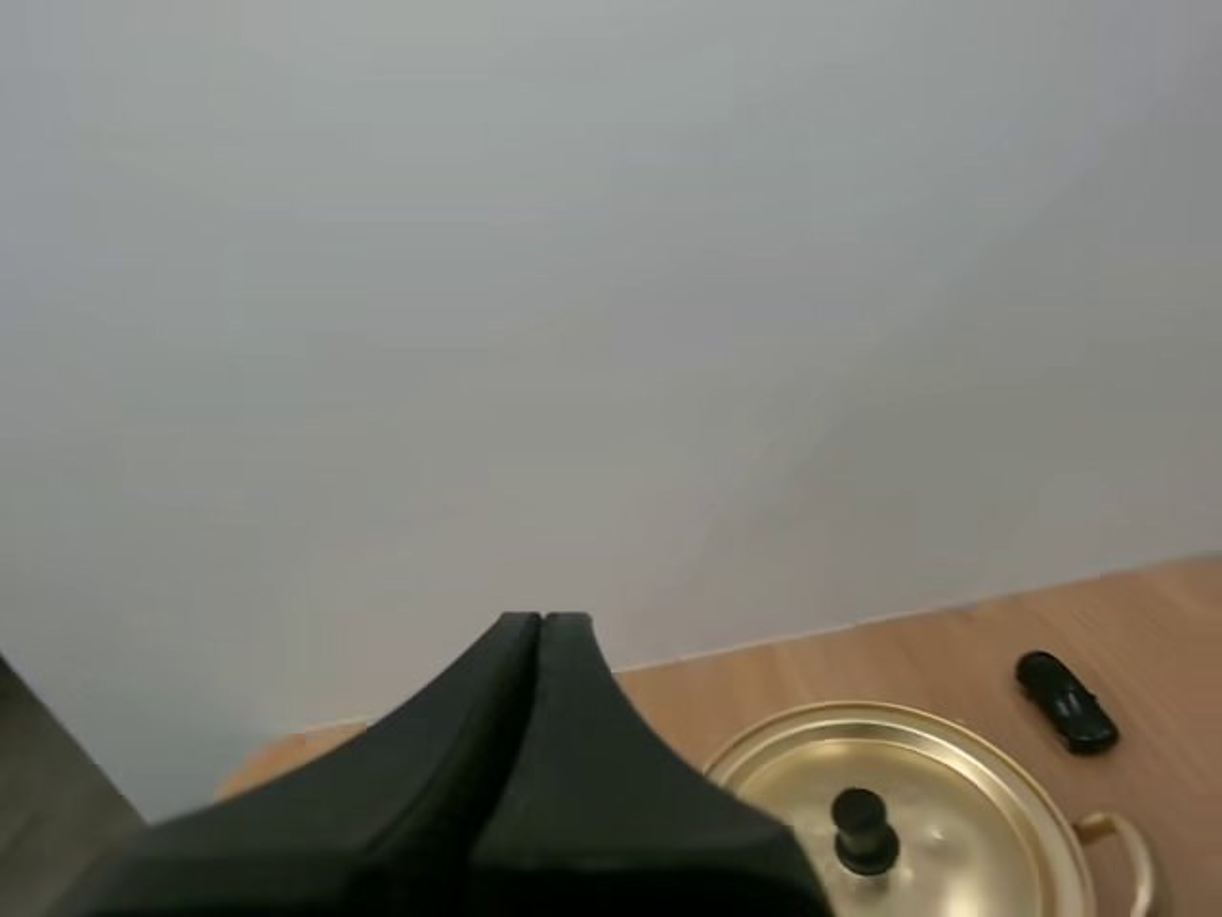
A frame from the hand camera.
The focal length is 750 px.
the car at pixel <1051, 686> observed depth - 17.2 inches.
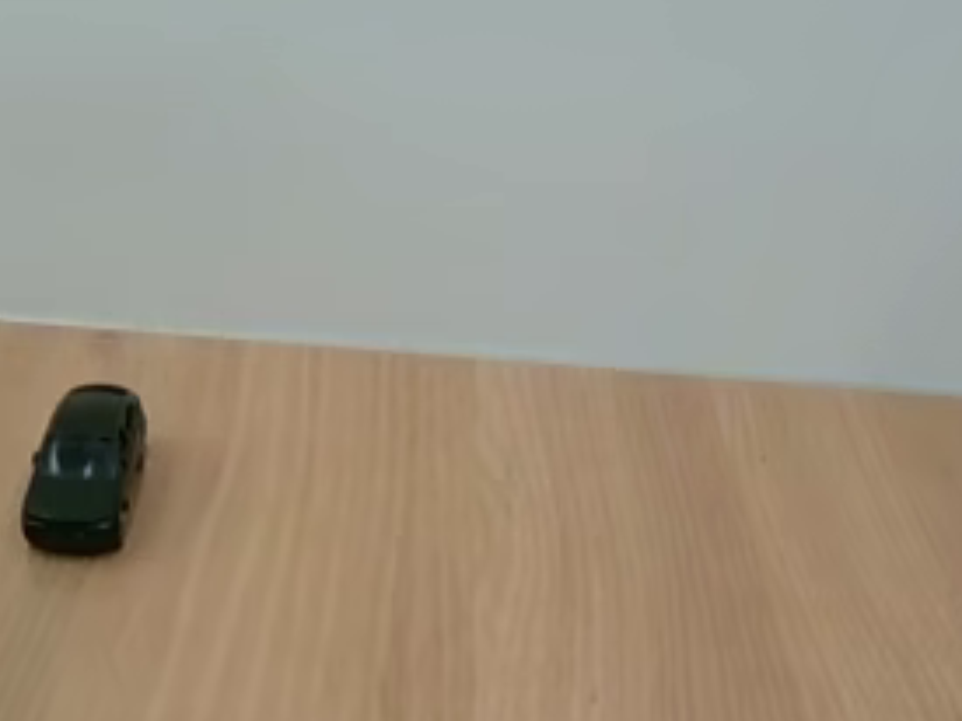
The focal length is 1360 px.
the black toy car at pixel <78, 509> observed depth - 14.5 inches.
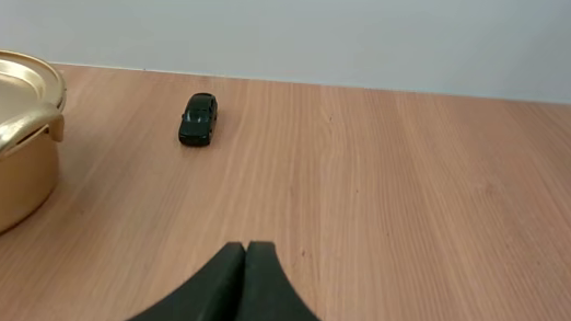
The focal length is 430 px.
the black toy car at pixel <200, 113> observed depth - 15.1 inches.
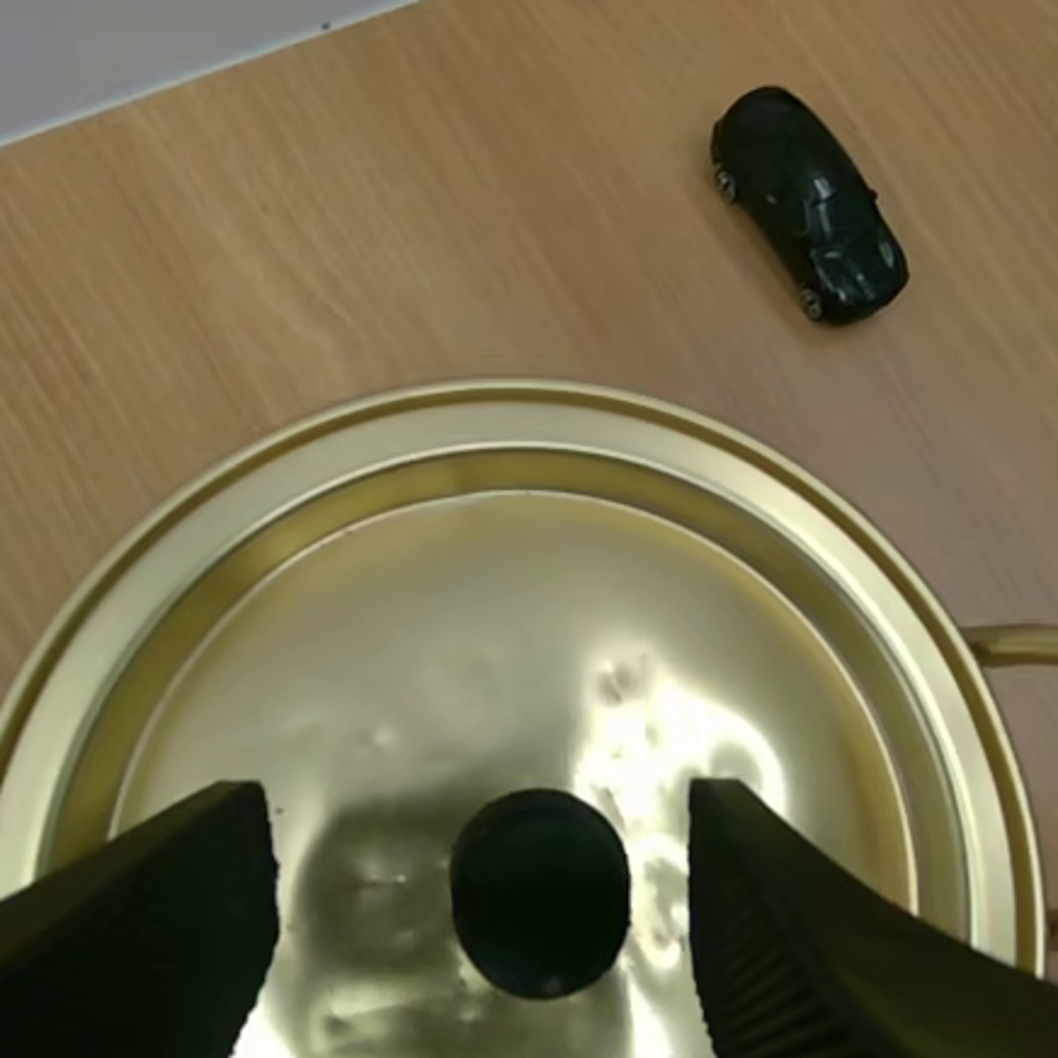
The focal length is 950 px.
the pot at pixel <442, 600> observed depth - 6.4 inches.
